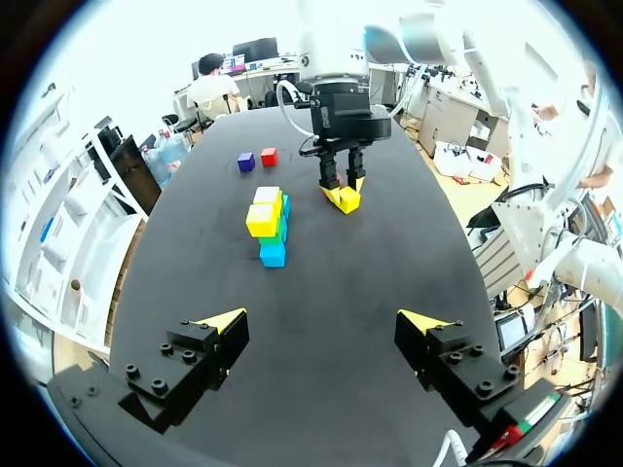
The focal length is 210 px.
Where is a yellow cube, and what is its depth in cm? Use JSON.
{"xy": [263, 218], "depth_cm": 23.8}
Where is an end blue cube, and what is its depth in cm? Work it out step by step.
Position in the image: (271, 253)
Edge pixels: (260, 255), (284, 255)
Apparent span = 284 - 260 = 24 px
Physical span ≈ 3.4 cm
Depth = focal length * physical span / apparent span = 210 * 3.4 / 24 = 29.8 cm
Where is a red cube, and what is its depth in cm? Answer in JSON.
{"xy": [269, 156], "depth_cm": 41.9}
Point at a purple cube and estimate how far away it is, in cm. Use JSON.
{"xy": [245, 160], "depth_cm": 41.0}
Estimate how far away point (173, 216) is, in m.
0.36
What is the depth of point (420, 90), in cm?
172.6
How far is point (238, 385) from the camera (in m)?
0.20
